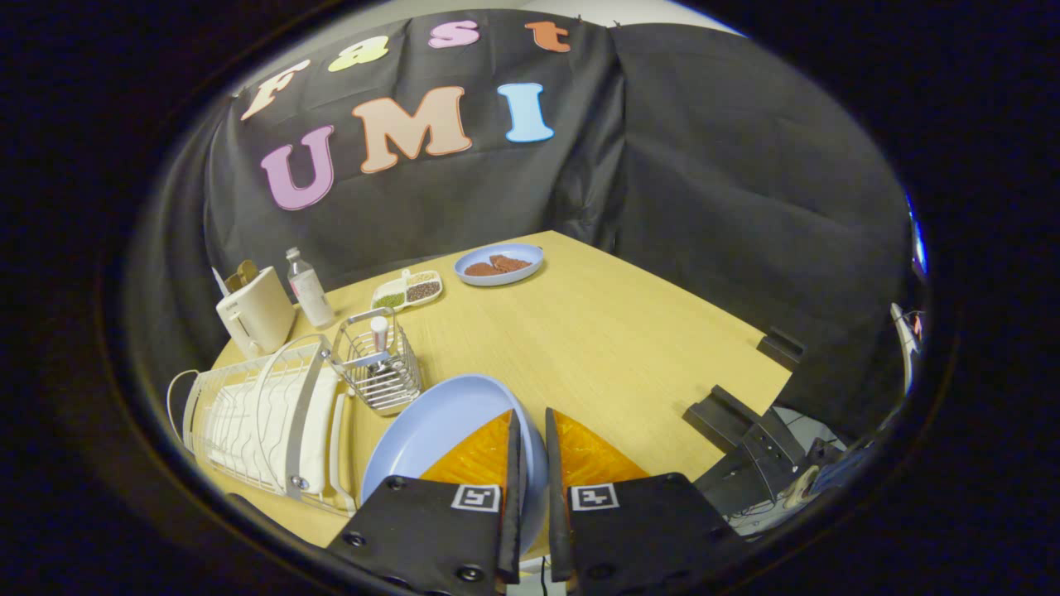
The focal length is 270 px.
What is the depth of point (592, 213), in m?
0.927
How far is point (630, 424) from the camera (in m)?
0.245
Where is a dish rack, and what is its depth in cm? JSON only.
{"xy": [387, 373], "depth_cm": 25.9}
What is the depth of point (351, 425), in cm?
24.9
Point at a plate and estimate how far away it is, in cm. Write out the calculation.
Position in the image: (527, 253)
Endpoints: (454, 271), (544, 258)
Size in the image = sqrt((544 - 454)^2 + (271 - 258)^2) = 91 px
Physical size ≈ 20.6 cm
Distance = focal length * physical size / size in the image = 270 * 20.6 / 91 = 61.1 cm
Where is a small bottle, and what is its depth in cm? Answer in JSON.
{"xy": [303, 278], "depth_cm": 38.6}
